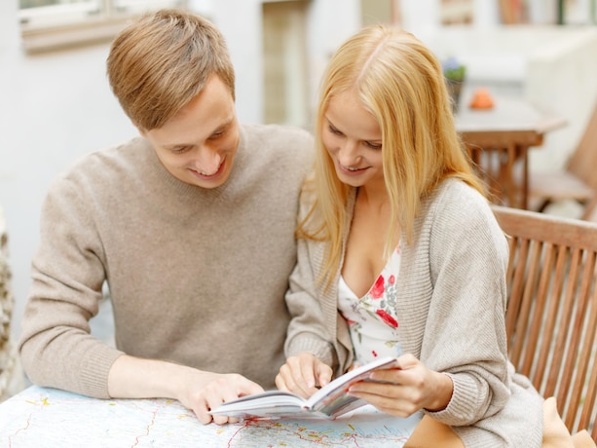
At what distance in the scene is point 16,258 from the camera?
351cm

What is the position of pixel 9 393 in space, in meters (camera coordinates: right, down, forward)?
(-0.89, 0.52, 2.55)

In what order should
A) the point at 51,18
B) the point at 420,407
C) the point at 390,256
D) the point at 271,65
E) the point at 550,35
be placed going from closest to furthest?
1. the point at 420,407
2. the point at 390,256
3. the point at 51,18
4. the point at 271,65
5. the point at 550,35

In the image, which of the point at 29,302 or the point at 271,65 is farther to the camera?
the point at 271,65

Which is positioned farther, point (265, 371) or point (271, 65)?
point (271, 65)

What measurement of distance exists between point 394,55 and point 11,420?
103 centimetres

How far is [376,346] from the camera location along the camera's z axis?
6.20ft

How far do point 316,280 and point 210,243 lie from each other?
0.27 m

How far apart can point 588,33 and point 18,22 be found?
5.10 metres

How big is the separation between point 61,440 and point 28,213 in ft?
7.40

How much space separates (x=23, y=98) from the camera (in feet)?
11.6

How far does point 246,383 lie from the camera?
5.31ft

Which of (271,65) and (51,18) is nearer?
(51,18)

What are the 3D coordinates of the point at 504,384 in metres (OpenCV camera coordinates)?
(0.41, 0.32, 1.66)

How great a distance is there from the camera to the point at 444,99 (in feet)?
5.50

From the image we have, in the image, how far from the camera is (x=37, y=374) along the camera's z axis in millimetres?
1735

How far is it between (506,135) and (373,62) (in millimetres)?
2672

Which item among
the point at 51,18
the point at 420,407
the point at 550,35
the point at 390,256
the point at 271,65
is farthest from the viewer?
the point at 550,35

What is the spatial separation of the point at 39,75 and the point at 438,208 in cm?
250

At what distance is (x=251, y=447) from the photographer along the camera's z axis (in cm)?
150

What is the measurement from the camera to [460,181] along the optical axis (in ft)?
5.64

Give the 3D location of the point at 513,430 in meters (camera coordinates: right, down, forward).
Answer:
(0.42, 0.40, 1.60)

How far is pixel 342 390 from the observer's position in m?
1.31
